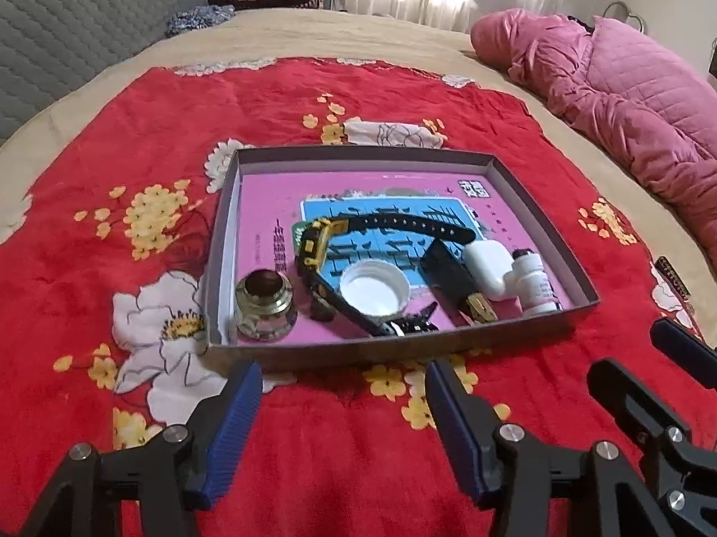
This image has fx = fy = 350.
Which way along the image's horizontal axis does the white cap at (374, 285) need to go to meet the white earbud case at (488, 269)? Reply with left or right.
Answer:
right
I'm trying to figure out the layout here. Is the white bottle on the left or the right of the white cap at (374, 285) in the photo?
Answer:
right
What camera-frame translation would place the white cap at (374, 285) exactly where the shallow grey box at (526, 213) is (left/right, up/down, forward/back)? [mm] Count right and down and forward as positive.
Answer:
[169, -73, 77]
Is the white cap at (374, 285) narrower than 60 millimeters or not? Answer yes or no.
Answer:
Yes.
